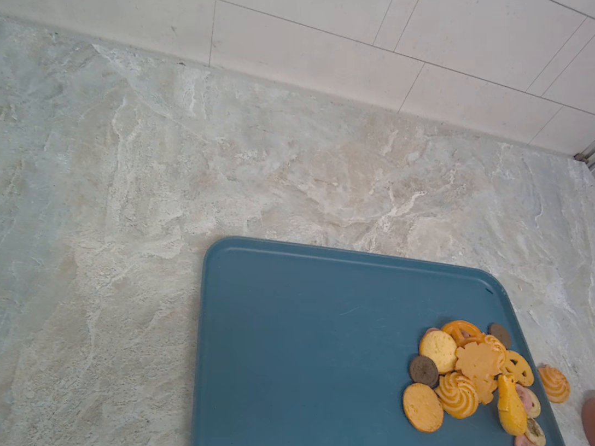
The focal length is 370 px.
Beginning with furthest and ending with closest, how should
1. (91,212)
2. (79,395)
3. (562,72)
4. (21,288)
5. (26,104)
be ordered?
(562,72), (26,104), (91,212), (21,288), (79,395)

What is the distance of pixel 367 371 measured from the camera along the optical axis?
13.21 inches

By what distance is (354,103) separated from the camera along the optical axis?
60.2 centimetres

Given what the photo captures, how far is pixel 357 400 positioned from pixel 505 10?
55.0 centimetres

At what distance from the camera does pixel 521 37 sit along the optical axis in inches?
23.14

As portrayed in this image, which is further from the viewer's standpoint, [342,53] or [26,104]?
[342,53]

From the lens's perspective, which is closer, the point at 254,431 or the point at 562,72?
the point at 254,431

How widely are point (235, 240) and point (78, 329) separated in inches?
6.03

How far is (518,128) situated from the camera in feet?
2.329

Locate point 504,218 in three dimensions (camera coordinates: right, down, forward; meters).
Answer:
(0.312, -0.003, 0.553)

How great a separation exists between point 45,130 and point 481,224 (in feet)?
1.790

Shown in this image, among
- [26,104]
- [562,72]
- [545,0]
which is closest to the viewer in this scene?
[26,104]

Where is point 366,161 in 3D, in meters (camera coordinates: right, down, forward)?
(0.096, -0.076, 0.525)

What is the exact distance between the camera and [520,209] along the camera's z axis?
0.581 metres

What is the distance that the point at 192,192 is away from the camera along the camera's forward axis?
40.0cm

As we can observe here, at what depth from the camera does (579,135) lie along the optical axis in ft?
2.407

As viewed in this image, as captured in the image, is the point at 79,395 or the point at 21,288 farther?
the point at 21,288

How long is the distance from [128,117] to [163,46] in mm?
155

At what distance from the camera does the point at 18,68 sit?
431mm

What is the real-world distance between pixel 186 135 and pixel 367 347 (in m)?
0.304

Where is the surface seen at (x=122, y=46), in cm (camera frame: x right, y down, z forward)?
(-22.4, -20.7, 50.5)

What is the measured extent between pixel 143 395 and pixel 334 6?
502 millimetres

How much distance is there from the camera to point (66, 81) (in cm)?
44.1
